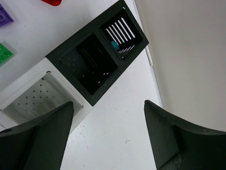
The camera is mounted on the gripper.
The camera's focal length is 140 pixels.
**Estimate how far from the lens the white bin at (39, 96) is.**
From where the picture was taken, the white bin at (39, 96) is about 0.282 m away.

**What's the distance to the black bins at (90, 63) from the camera position?**
The depth at the black bins at (90, 63) is 0.331 m.

**Give an estimate of the distance between the white bin at (39, 96) and the black bins at (90, 63).**
The estimated distance from the black bins at (90, 63) to the white bin at (39, 96) is 0.130 m.

**Depth difference? the spot at pixel (176, 91) vs. the spot at pixel (185, 47).**
The additional distance from the camera to the spot at pixel (176, 91), beyond the spot at pixel (185, 47), is 0.081 m.

**Which is closer to where the photo was taken from, the spot at pixel (26, 8) or the spot at pixel (115, 139)?**
Looking at the spot at pixel (26, 8) and the spot at pixel (115, 139), what sits nearer the lens is the spot at pixel (26, 8).

**So how far is the spot at pixel (14, 93) from the spot at pixel (34, 142)?**
The direct distance between the spot at pixel (14, 93) and the spot at pixel (34, 142) works out to 0.131 m.

